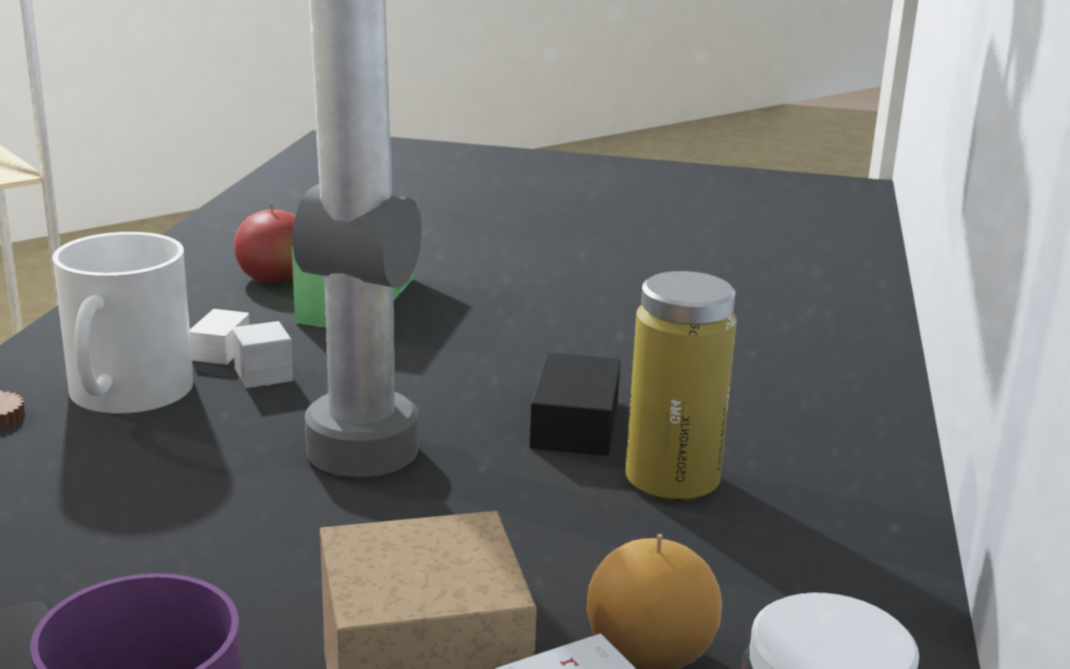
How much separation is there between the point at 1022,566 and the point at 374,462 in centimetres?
41.5

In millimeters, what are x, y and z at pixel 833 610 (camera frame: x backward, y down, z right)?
(-568, 119, 130)

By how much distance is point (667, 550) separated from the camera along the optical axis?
2.248 ft

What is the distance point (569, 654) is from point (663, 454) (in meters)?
0.27

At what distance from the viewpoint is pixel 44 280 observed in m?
3.11

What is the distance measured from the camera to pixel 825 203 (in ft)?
4.85

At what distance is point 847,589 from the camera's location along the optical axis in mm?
774

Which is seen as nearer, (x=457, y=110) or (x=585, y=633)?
(x=585, y=633)

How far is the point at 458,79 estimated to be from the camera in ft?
13.31

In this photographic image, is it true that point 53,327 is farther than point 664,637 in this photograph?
Yes

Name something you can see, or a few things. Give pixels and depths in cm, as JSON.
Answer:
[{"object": "block", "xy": [216, 336], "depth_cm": 102.4}, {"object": "mug", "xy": [124, 321], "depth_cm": 92.3}]

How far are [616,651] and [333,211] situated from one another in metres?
0.35

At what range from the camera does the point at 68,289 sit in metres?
0.92

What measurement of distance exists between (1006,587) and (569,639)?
230 mm

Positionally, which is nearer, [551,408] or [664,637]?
[664,637]

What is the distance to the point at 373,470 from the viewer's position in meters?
0.87

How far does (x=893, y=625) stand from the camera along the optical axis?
55.9 cm

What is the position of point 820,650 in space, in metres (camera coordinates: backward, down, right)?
(-0.541, 0.130, 0.118)
